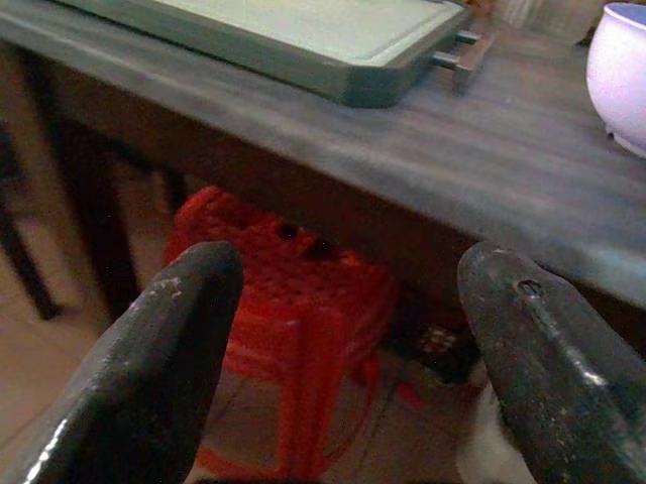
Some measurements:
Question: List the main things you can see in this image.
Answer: Table, cutting board or tray, bowl or pot, plastic stools, gripper fingers

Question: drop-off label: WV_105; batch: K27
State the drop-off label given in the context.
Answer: WV_105

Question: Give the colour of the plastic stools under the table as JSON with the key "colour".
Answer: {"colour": "red"}

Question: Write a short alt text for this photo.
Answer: A robot gripper's two dark fingers reach towards a wooden table with plastic stools beneath it.

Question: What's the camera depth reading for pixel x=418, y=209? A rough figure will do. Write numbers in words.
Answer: one hundred sixty-one millimetres

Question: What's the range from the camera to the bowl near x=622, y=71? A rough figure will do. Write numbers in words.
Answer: two hundred eight millimetres

